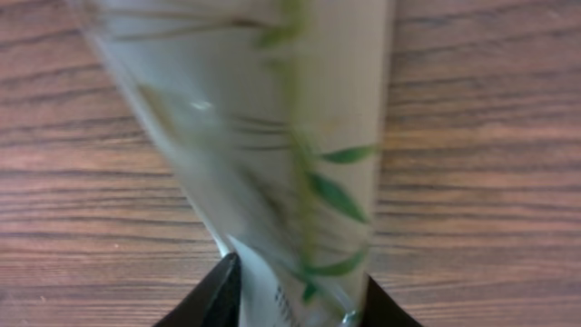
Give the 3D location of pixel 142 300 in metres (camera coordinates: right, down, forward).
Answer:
(-0.070, 0.066, 0.139)

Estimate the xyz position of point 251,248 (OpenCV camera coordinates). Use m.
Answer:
(-0.012, 0.029, 0.099)

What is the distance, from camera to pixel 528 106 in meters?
0.083

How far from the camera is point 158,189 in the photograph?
0.339 feet

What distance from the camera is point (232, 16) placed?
69 mm

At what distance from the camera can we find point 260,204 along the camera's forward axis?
94mm

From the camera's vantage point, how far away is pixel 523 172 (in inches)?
3.73

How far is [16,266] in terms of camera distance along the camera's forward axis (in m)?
0.129

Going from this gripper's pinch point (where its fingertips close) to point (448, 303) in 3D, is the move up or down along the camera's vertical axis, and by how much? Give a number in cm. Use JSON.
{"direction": "down", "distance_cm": 3.0}

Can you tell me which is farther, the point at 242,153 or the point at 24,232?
the point at 24,232

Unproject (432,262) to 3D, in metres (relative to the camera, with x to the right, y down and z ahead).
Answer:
(0.059, 0.040, 0.119)

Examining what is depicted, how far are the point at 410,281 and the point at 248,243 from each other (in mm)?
75

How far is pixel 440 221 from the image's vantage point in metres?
0.107

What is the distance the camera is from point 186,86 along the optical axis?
7.7cm

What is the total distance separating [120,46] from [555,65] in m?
0.114

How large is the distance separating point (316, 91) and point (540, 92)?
63 millimetres

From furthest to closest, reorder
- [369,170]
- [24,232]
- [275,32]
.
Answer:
[24,232], [369,170], [275,32]

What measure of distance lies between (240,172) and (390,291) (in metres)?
0.090

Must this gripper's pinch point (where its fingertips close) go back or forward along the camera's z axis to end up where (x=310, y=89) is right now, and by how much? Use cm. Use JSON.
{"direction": "back", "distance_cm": 1.9}

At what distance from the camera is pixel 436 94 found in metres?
0.082

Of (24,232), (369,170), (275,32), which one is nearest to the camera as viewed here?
(275,32)

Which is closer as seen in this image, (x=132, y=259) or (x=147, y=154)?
(x=147, y=154)

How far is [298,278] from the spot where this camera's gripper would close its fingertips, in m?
0.005

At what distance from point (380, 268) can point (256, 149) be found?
0.077m

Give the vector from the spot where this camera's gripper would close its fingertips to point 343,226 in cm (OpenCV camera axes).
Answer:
(1.9, -1.3, 0.7)

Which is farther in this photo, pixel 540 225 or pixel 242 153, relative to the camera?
pixel 540 225
